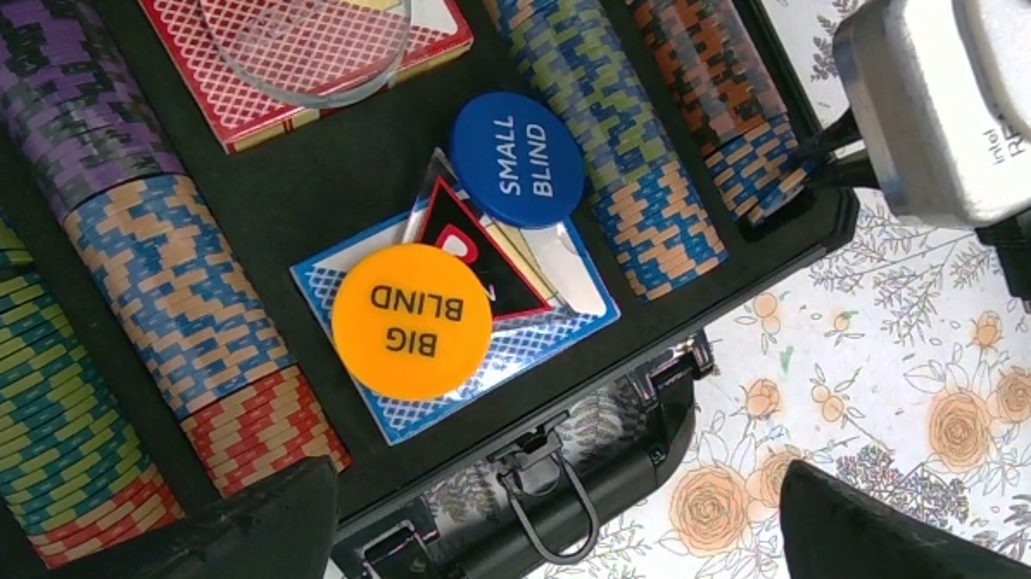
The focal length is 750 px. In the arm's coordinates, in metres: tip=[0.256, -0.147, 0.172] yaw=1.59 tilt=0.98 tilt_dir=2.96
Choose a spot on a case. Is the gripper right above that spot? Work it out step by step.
Case: pixel (297, 192)
Spot straight below the gripper: (464, 458)
Gap right in the image ≈ -0.056 m
Gap up in the image ≈ 0.086 m
Image right, in the arm's axes = (cos(yaw), sin(yaw)) = (cos(1.59), sin(1.59)) = (-0.019, 1.000)
Image up, in the arm's axes = (-sin(yaw), cos(yaw)) = (-1.000, -0.019)
Move = gap right · image right + gap up · image up = -0.056 · (-0.019, 1.000) + 0.086 · (-1.000, -0.019) = (-0.085, -0.058) m
Goal = tip + move = (0.256, -0.147) + (-0.085, -0.058) = (0.171, -0.205) m
Distance to move = √((-0.085)² + (-0.058)²) = 0.103 m
Lined up (within 0.02 m)? 0.103 ≥ 0.02, so no
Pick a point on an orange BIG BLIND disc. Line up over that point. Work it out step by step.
Orange BIG BLIND disc: pixel (410, 311)
Spot straight below the gripper: (464, 458)
Gap right in the image ≈ -0.021 m
Gap up in the image ≈ 0.045 m
Image right, in the arm's axes = (cos(yaw), sin(yaw)) = (cos(1.59), sin(1.59)) = (-0.019, 1.000)
Image up, in the arm's axes = (-sin(yaw), cos(yaw)) = (-1.000, -0.019)
Move = gap right · image right + gap up · image up = -0.021 · (-0.019, 1.000) + 0.045 · (-1.000, -0.019) = (-0.045, -0.022) m
Goal = tip + move = (0.256, -0.147) + (-0.045, -0.022) = (0.211, -0.169) m
Distance to move = √((-0.045)² + (-0.022)²) = 0.050 m
Lined up to begin with (within 0.02 m)? 0.050 ≥ 0.02, so no
